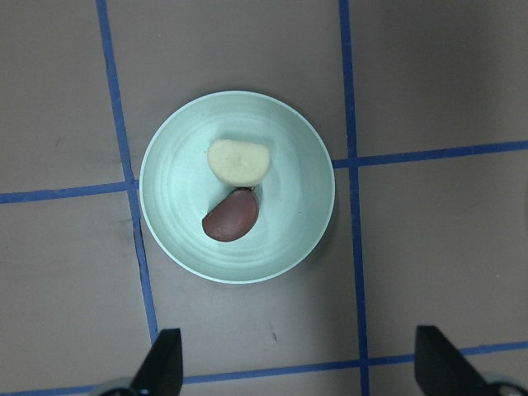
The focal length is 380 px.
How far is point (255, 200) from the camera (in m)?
0.385
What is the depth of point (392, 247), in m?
0.432
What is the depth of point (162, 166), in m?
0.403
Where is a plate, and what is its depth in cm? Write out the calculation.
Position in the image: (180, 189)
Edge pixels: (139, 186), (334, 186)
Span in the image = 334 - 139 = 195 px
Actual span ~ 20.0 cm
Distance = focal length * actual span / span in the image = 380 * 20.0 / 195 = 39.0 cm
